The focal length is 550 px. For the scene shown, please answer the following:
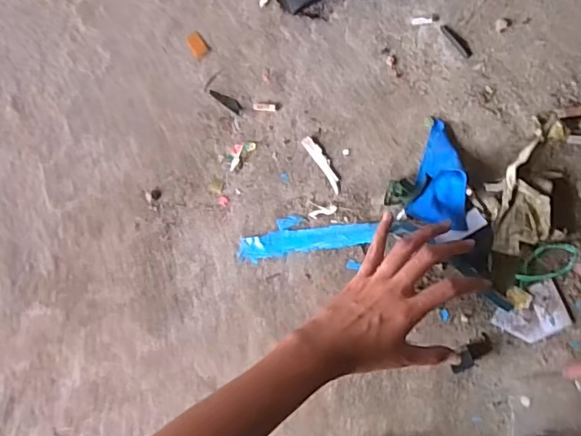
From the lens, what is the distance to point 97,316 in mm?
564

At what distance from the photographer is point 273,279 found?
1.729ft

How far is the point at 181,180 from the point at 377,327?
25.0 centimetres

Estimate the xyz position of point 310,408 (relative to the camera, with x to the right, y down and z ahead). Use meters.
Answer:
(0.020, 0.177, 0.517)

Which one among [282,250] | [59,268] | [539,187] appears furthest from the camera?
[59,268]

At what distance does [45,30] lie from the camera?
23.47 inches

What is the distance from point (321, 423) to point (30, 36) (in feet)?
1.628

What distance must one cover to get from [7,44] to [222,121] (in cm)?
25.4

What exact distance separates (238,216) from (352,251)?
0.115 m

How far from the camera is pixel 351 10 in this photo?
0.528 meters

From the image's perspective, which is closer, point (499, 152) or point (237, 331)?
point (499, 152)

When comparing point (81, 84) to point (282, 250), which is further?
point (81, 84)

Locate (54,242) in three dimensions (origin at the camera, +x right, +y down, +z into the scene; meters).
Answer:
(-0.238, 0.024, 0.579)

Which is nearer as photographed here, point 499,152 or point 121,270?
point 499,152

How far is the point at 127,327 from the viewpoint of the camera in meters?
0.555

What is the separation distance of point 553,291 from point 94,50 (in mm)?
509

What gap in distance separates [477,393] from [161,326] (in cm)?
30.3

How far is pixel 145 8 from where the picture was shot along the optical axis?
0.573 meters

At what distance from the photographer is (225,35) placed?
55.4 centimetres

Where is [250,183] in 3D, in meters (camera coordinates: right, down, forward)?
(-0.037, -0.034, 0.538)

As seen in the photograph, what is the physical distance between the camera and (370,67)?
51.9 centimetres

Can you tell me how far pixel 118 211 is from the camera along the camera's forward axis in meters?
0.568

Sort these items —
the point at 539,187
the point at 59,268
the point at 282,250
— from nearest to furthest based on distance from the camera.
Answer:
the point at 539,187 → the point at 282,250 → the point at 59,268
